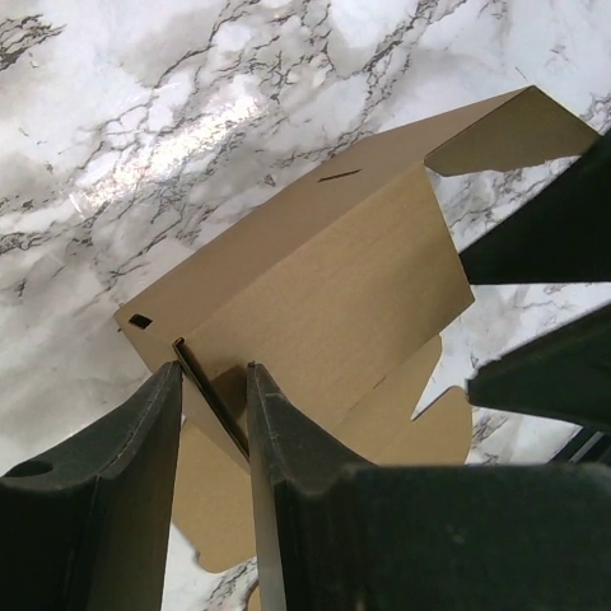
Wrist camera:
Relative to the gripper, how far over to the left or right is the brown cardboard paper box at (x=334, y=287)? 3.9cm right.
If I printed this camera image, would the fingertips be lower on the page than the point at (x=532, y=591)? No.
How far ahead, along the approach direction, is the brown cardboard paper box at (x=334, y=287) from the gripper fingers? Approximately 2.8cm.
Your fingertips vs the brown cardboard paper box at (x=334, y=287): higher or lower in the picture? Lower.
